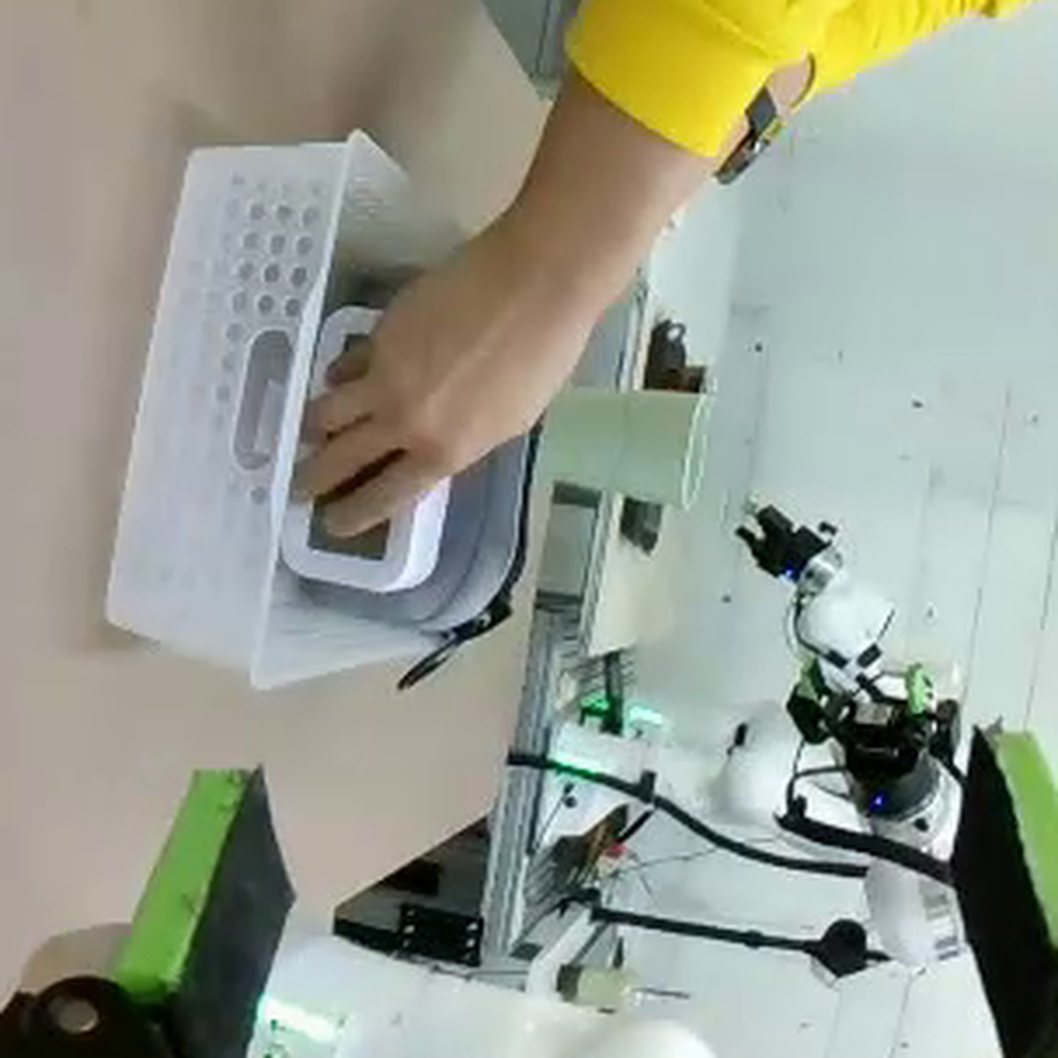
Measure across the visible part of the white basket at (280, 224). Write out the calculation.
True span: about 20.3 cm
Opposite edges: (264, 687), (301, 149)
Apparent span = sqrt((301 - 264)^2 + (687 - 149)^2) = 539 px
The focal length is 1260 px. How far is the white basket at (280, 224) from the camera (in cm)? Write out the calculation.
Depth = focal length * true span / apparent span = 1260 * 20.3 / 539 = 47.5 cm
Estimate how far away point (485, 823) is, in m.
2.178
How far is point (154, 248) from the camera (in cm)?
47.7
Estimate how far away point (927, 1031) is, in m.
3.159
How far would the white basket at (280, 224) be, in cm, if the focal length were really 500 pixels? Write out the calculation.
Depth = focal length * true span / apparent span = 500 * 20.3 / 539 = 18.8 cm
